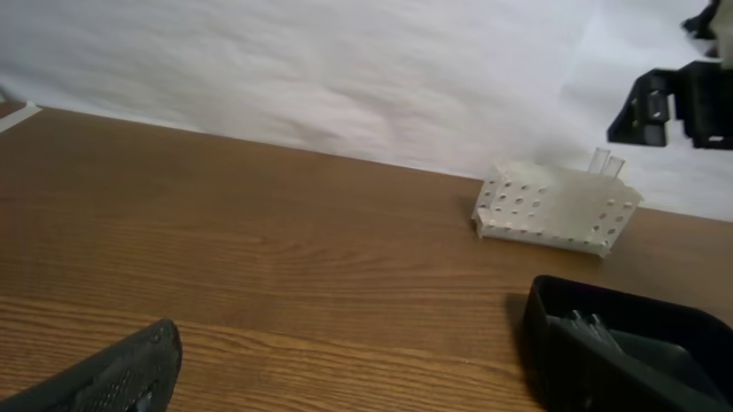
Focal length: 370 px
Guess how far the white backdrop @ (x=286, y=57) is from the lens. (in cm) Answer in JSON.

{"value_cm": 56.7}

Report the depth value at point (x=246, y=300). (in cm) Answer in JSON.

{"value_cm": 32.8}

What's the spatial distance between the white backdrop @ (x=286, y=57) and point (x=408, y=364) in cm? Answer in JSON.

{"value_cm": 47.1}

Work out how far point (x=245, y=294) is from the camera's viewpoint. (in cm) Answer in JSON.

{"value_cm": 33.4}

